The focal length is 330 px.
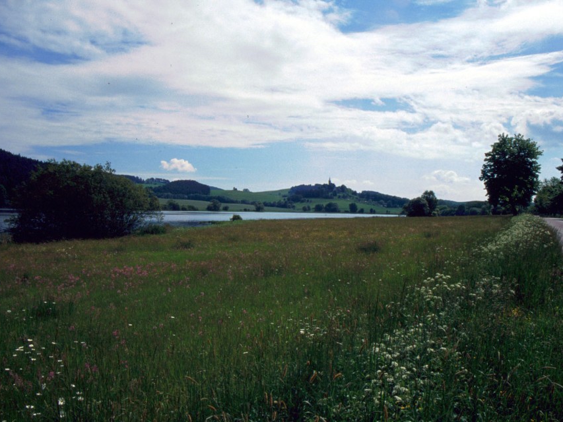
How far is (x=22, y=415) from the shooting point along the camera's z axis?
11.6 ft

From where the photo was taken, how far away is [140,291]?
395 inches

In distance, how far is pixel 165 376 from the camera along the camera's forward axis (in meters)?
4.15

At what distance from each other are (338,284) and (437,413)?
6.70m

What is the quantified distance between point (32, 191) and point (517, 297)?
115ft

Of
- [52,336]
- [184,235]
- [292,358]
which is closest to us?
[292,358]

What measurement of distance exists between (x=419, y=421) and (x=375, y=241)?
57.6 ft

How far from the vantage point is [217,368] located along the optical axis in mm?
4034

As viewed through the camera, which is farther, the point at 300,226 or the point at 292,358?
the point at 300,226

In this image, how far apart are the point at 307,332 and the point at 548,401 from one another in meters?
3.02

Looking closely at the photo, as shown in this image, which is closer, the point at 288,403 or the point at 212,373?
the point at 288,403

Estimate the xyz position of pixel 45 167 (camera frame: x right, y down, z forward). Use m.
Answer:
(-21.19, -3.87, 31.21)

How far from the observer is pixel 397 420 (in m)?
2.55

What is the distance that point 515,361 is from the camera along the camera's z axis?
3.60m

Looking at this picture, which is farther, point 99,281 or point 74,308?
point 99,281

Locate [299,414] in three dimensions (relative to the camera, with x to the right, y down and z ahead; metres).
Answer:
(0.16, 1.72, 2.81)

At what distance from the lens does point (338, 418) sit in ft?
9.07

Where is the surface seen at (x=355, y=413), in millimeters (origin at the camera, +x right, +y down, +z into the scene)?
(593, 1615, 2629)

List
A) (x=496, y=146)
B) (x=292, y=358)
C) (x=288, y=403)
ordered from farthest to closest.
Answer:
1. (x=496, y=146)
2. (x=292, y=358)
3. (x=288, y=403)

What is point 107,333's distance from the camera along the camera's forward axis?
6.25 metres

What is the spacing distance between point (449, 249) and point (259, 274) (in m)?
8.19

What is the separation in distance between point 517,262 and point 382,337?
5594mm

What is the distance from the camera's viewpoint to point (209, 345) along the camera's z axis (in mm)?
5088
